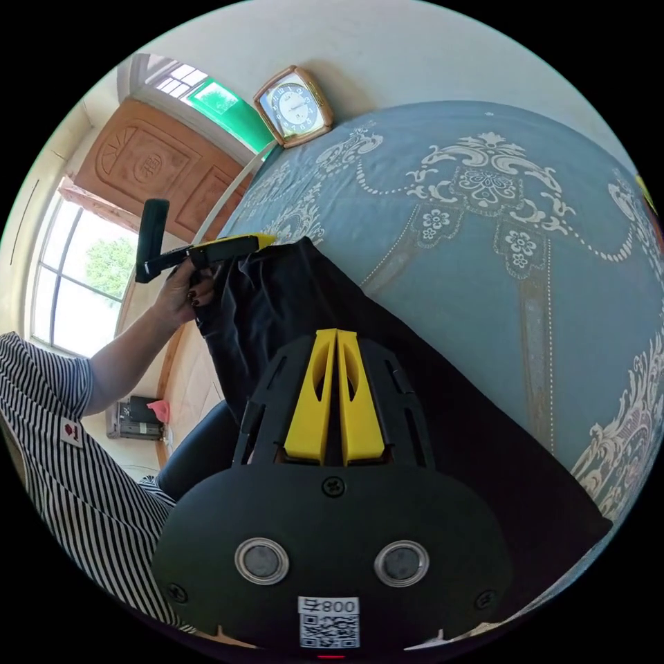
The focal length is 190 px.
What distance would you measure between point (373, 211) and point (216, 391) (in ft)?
5.02

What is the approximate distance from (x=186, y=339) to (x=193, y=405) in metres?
0.88

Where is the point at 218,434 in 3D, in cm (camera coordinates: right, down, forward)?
(-20.2, 16.8, 29.0)

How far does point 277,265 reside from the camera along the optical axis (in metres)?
0.30

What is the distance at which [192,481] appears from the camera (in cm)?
23.7

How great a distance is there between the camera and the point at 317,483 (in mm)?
46

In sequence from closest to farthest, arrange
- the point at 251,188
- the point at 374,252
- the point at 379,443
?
the point at 379,443
the point at 374,252
the point at 251,188

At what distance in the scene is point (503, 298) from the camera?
130 millimetres

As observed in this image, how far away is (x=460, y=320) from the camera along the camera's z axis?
0.15 metres

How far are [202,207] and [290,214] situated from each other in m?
1.54

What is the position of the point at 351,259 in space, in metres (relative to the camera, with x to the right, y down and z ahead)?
(0.026, -0.107, 0.244)

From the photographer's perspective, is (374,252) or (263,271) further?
(263,271)

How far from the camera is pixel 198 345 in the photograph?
5.593 feet

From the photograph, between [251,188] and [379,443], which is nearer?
[379,443]

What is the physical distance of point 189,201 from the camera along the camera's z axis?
108.7 cm

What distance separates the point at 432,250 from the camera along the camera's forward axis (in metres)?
0.18

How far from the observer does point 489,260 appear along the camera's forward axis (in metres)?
0.14

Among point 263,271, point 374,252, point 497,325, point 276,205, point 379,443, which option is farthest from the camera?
point 276,205

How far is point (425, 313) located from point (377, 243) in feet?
0.38

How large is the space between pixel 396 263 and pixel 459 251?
7.1 cm

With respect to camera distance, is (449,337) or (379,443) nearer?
(379,443)

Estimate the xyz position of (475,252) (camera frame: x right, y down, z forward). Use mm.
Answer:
(146, -89, 153)

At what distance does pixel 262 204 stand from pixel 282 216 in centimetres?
20.9
